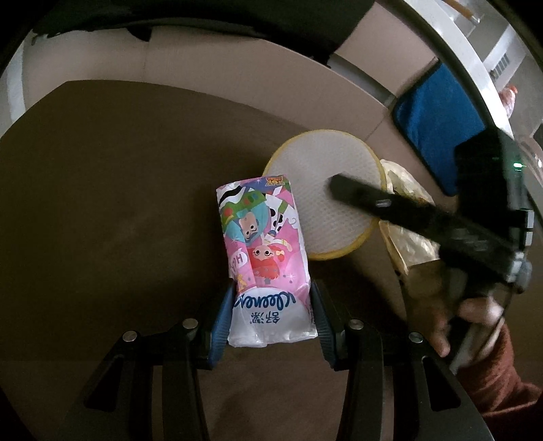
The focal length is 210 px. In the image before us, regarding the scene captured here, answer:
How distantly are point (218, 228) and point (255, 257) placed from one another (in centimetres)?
5.7

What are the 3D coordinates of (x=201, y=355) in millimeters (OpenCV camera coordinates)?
(-26, 46, 63)

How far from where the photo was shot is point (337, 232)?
139 mm

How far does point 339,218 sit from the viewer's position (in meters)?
0.139

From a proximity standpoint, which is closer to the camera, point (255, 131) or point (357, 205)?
point (357, 205)

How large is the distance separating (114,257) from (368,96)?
40.1 cm

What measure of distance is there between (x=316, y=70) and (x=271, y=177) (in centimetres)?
25.3

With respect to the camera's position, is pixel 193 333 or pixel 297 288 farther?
pixel 297 288

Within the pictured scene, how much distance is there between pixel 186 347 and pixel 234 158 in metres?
0.189

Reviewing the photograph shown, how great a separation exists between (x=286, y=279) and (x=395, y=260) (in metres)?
0.238

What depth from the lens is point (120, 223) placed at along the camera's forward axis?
124mm

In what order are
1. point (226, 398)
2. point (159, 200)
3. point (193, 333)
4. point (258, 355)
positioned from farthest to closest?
point (159, 200), point (258, 355), point (226, 398), point (193, 333)

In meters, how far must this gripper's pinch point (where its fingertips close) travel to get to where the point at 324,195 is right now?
0.072

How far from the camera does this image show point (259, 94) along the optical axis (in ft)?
0.960

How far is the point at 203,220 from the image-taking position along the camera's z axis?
0.158 m

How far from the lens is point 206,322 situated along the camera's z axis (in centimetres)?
7.7

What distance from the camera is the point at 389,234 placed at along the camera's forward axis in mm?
271

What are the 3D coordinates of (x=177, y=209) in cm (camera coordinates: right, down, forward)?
(-7.4, -1.5, 15.1)

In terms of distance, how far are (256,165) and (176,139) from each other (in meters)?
0.092

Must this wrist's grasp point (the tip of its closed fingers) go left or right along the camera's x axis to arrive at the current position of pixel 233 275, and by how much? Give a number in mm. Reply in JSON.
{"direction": "left", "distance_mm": 21}

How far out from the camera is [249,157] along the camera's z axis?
0.724ft

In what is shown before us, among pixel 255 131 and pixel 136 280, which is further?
pixel 255 131

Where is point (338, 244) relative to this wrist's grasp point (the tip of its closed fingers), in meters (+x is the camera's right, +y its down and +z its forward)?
(0.046, -0.024, 0.008)

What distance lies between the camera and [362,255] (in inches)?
8.69

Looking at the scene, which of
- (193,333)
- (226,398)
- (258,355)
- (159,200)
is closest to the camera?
(193,333)

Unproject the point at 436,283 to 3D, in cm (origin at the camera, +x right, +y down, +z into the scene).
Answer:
(13.6, 4.5, 12.9)

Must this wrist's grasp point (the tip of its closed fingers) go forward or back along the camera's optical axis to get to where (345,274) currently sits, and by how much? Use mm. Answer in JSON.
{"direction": "forward", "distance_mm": 64}
